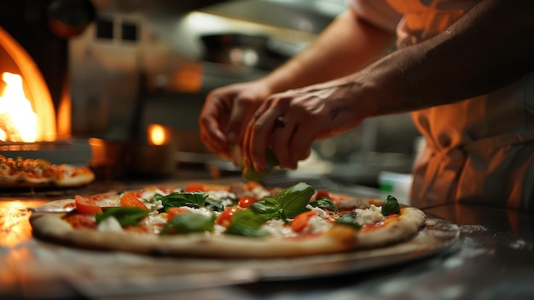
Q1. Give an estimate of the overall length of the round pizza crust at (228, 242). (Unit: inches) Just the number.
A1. 10.9

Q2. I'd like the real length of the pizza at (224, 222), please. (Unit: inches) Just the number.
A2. 12.7

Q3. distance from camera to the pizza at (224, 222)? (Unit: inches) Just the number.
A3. 25.2

